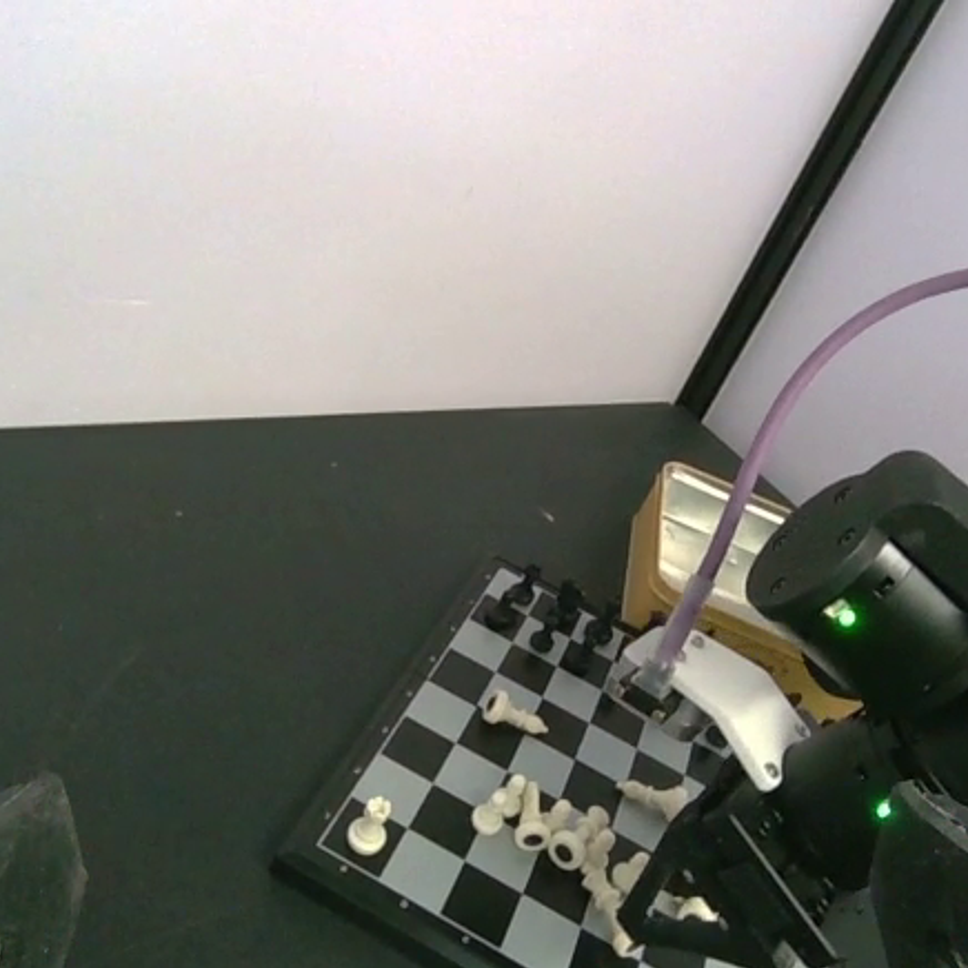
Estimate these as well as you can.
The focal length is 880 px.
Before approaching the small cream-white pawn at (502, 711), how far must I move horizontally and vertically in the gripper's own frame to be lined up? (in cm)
right by 1.0, down by 22.4
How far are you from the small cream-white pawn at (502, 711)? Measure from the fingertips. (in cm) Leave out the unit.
39.2
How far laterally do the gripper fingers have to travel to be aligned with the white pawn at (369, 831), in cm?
left by 5.3
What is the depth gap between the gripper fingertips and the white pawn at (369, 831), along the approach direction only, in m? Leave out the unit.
0.232
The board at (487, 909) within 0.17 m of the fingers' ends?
No.
